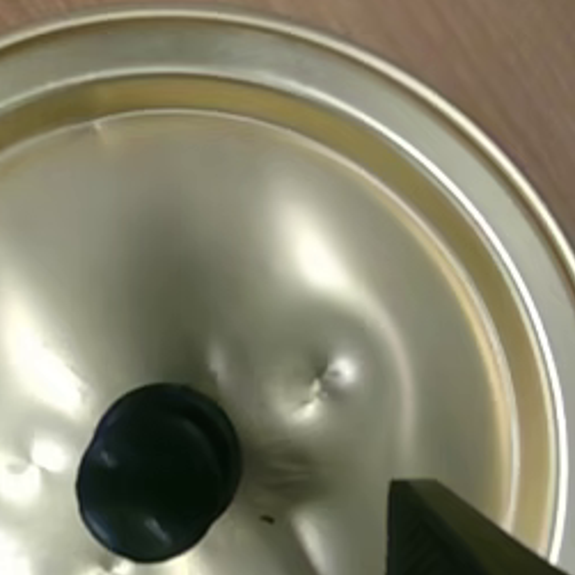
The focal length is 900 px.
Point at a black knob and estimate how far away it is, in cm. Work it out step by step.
Location: (159, 463)
Edges: (119, 554), (199, 394)
Apparent size = √((199 - 119)² + (554 - 394)²) = 179 px
True size ≈ 3.2 cm
Distance = focal length · true size / apparent size = 900 · 3.2 / 179 = 16.1 cm
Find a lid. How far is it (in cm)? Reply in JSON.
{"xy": [143, 250], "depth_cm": 17.9}
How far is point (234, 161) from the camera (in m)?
0.18
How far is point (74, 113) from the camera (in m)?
0.18
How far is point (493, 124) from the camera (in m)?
0.25
